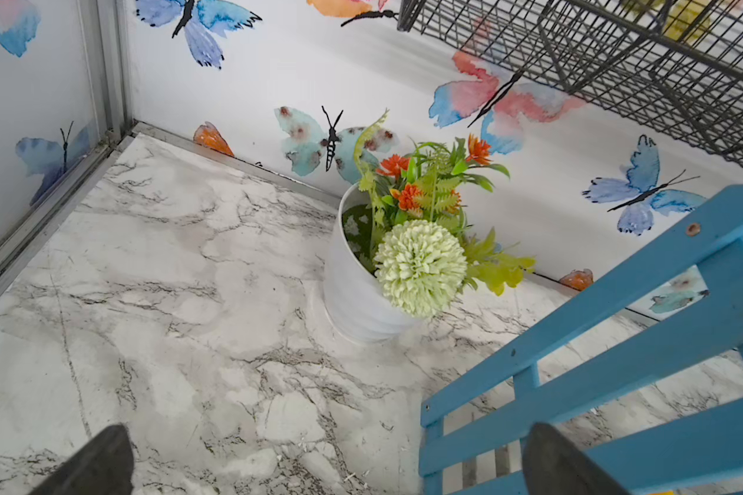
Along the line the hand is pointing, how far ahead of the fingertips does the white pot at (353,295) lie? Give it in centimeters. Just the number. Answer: 21.5
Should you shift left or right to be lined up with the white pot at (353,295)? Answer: right
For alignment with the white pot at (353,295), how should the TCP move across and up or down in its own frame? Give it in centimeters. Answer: 2.9 to the right / 12.6 down
